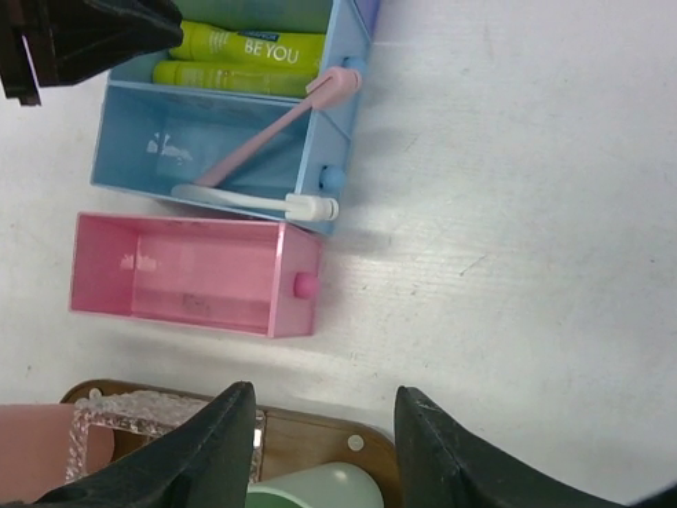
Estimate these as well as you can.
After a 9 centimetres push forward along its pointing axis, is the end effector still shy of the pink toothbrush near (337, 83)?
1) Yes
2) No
1)

